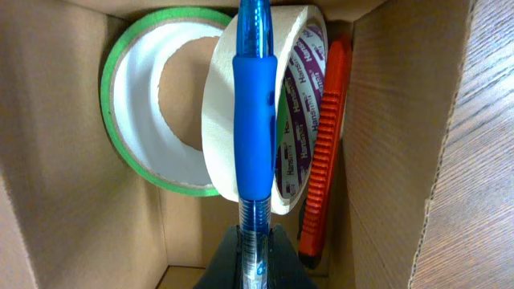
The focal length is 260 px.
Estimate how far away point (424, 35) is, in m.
0.079
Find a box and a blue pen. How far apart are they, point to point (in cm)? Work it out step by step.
Box: at (99, 229), depth ≈ 13.2 cm
Blue pen: at (254, 63), depth ≈ 6.5 cm
Offset across the image ≈ 10.3 cm
Depth offset = 13.2 − 6.5 = 6.7 cm
Total distance = √(offset across the image² + depth offset²) = √(10.3² + 6.7²) = 12.3 cm
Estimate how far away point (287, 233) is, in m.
0.196
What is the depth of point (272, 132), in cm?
7.1
